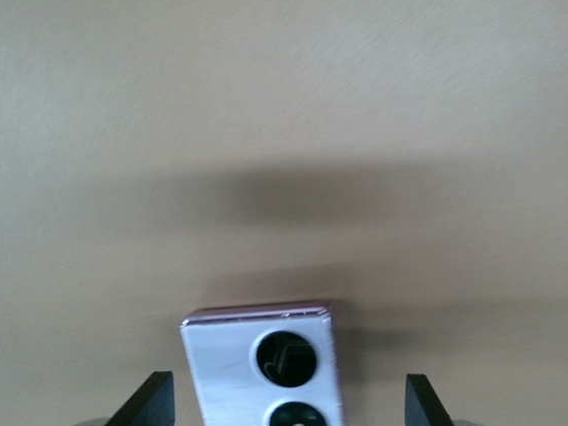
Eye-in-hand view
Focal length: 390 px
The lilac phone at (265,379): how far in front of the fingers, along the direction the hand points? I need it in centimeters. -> 2.8 centimeters.
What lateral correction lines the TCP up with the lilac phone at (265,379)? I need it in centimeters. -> Left 1.4 centimeters.
